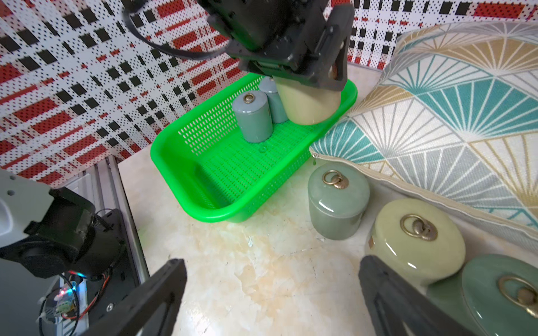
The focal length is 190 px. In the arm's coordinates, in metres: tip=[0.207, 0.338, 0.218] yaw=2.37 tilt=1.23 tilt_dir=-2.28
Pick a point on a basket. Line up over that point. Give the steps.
Basket: pixel (223, 174)
Spot straight below the gripper: (297, 324)
Offset right in the picture ≈ -0.140 m
Offset up in the picture ≈ 0.243 m
Picture right, in the arm's axes = (cos(yaw), sin(yaw)) = (cos(2.37), sin(2.37)) = (-0.717, 0.697)
Picture up, in the arm's axes = (-sin(yaw), cos(yaw)) = (-0.697, -0.717)
Move = offset right * picture right + offset up * picture up = -0.140 * (-0.717, 0.697) + 0.243 * (-0.697, -0.717) = (-0.069, -0.272) m
New position = tip + move = (0.207, 0.338) + (-0.069, -0.272) = (0.138, 0.066) m
Distance to move = sqrt((-0.069)^2 + (-0.272)^2) = 0.281 m
Lined up already (within 0.02 m)? 0.281 >= 0.02, so no
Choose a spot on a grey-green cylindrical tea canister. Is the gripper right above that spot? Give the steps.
Grey-green cylindrical tea canister: pixel (339, 188)
Spot straight below the gripper: (297, 324)
Offset right in the picture ≈ 0.071 m
Offset up in the picture ≈ 0.121 m
Picture right, in the arm's axes = (cos(yaw), sin(yaw)) = (cos(2.37), sin(2.37)) = (-0.717, 0.697)
Picture up, in the arm's axes = (-sin(yaw), cos(yaw)) = (-0.697, -0.717)
Move = offset right * picture right + offset up * picture up = 0.071 * (-0.717, 0.697) + 0.121 * (-0.697, -0.717) = (-0.135, -0.037) m
New position = tip + move = (0.207, 0.338) + (-0.135, -0.037) = (0.072, 0.301) m
Distance to move = sqrt((-0.135)^2 + (-0.037)^2) = 0.140 m
Lined up (within 0.02 m)? 0.140 >= 0.02, so no
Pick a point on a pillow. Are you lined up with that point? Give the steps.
Pillow: pixel (440, 133)
Spot straight below the gripper: (297, 324)
Offset right in the picture ≈ 0.183 m
Offset up in the picture ≈ 0.143 m
Picture right, in the arm's axes = (cos(yaw), sin(yaw)) = (cos(2.37), sin(2.37)) = (-0.717, 0.697)
Picture up, in the arm's axes = (-sin(yaw), cos(yaw)) = (-0.697, -0.717)
Move = offset right * picture right + offset up * picture up = 0.183 * (-0.717, 0.697) + 0.143 * (-0.697, -0.717) = (-0.231, 0.025) m
New position = tip + move = (0.207, 0.338) + (-0.231, 0.025) = (-0.024, 0.363) m
Distance to move = sqrt((-0.231)^2 + 0.025^2) = 0.232 m
Lined up (within 0.02 m)? 0.232 >= 0.02, so no
